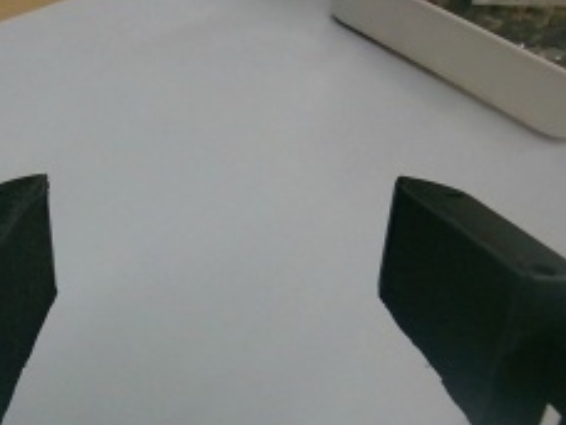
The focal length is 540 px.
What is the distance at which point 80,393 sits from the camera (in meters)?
0.213

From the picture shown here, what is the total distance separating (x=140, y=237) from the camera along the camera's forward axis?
0.276 meters

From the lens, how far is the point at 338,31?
18.27 inches

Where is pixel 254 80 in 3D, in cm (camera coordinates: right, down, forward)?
(-2.2, -9.4, 39.4)

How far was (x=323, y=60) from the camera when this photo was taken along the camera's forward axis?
16.88 inches

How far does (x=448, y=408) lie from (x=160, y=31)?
32.7 centimetres

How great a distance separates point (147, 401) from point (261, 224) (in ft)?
0.389

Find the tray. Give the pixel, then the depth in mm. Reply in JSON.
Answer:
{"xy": [482, 45], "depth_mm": 399}

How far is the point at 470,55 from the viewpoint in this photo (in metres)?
0.410

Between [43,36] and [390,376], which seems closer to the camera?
[390,376]

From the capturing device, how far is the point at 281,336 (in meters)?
0.255

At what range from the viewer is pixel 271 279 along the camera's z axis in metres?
0.277

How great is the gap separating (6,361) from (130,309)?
174 mm

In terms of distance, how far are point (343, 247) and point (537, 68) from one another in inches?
7.47

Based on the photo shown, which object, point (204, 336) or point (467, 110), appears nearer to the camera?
point (204, 336)

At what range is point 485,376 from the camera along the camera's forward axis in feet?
0.281

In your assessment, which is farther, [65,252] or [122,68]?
[122,68]

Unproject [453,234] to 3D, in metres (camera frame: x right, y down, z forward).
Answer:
(0.027, 0.004, 0.093)
